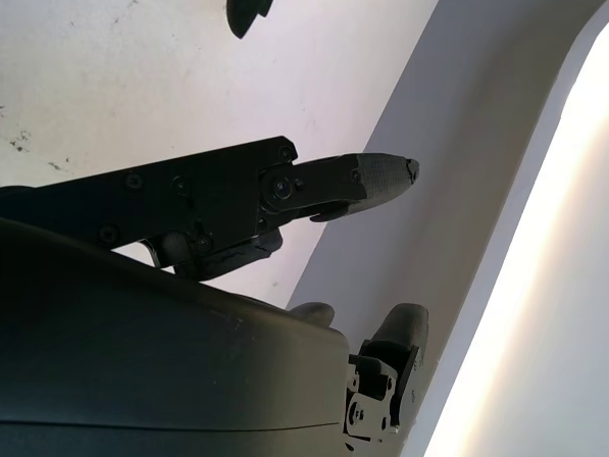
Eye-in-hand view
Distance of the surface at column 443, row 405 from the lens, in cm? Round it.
Estimated at 48 centimeters.

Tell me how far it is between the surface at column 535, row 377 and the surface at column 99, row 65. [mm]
~665 millimeters

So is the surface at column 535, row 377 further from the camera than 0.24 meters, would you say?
Yes.

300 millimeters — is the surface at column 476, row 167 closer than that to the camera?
No.

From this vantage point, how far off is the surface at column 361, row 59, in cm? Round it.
About 54 centimeters.

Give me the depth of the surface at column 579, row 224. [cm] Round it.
Approximately 61 centimeters.

